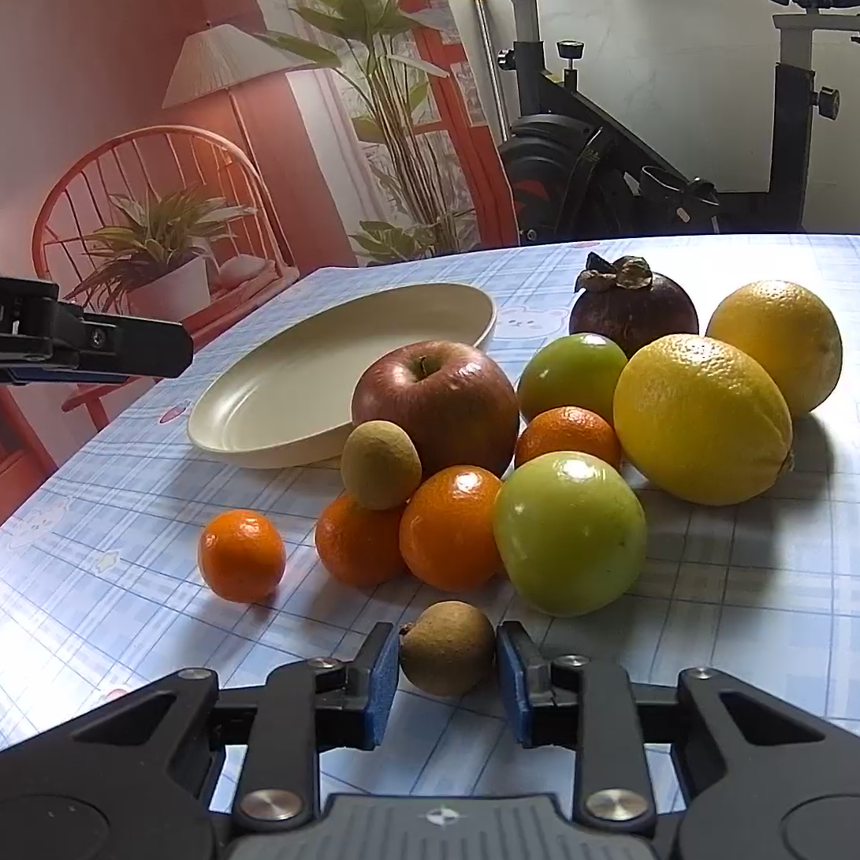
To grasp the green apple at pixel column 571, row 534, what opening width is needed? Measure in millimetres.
42 mm

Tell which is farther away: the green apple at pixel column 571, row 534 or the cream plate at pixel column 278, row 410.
the cream plate

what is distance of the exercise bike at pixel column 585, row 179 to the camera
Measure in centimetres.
103.8 cm

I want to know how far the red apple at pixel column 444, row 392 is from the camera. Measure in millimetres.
205 mm

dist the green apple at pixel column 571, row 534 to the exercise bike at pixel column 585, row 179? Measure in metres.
1.121 m

